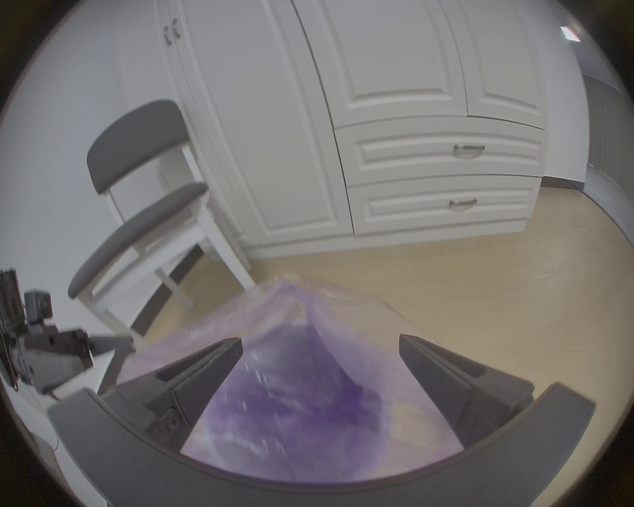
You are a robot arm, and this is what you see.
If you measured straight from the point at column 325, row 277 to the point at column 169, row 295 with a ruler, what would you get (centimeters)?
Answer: 89.5 centimetres
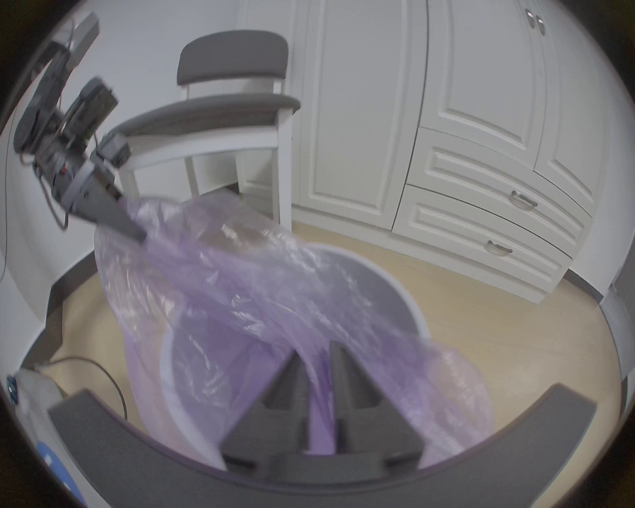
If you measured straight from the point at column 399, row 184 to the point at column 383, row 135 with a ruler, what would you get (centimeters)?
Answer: 16.3 centimetres
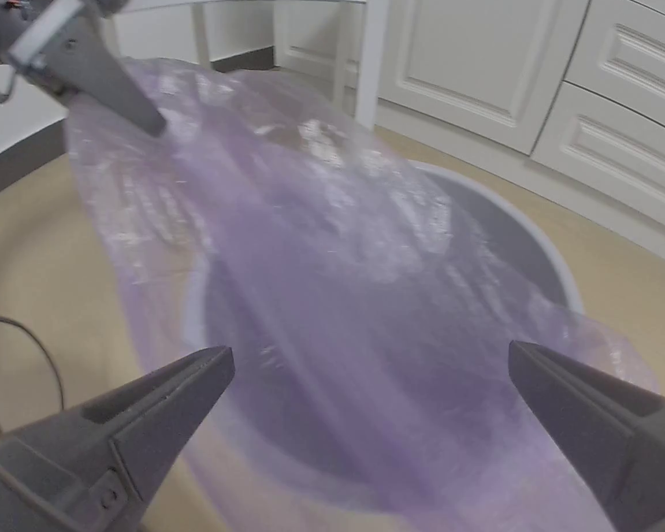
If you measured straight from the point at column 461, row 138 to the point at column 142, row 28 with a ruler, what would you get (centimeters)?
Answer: 93.8 centimetres
